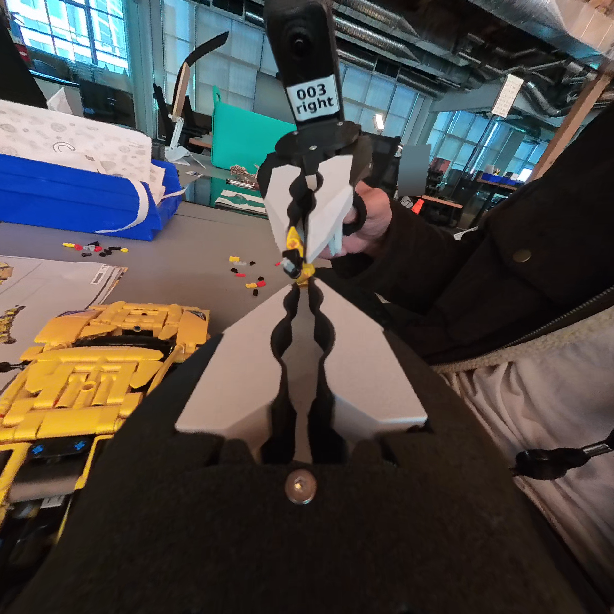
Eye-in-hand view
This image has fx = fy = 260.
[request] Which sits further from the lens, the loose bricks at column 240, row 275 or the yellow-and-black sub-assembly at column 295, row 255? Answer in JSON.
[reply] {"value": "loose bricks"}
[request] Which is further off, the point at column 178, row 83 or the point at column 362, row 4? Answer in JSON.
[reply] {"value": "point at column 362, row 4"}
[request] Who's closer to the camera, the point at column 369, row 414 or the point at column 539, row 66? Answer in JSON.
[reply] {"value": "point at column 369, row 414"}
